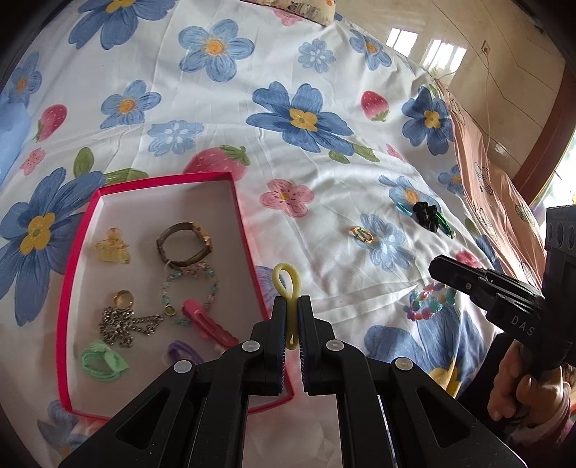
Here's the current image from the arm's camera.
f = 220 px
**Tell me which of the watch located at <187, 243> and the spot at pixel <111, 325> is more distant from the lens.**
watch located at <187, 243>

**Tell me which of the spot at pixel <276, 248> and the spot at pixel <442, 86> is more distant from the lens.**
spot at pixel <442, 86>

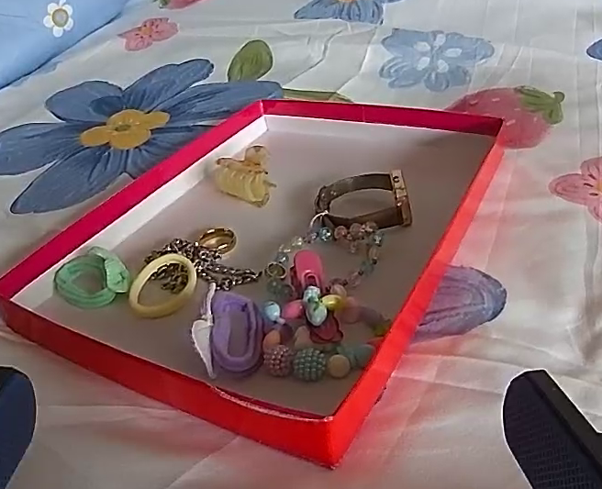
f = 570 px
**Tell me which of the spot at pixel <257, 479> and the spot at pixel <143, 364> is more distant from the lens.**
spot at pixel <143, 364>

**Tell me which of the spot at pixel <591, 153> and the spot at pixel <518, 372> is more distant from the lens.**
spot at pixel <591, 153>

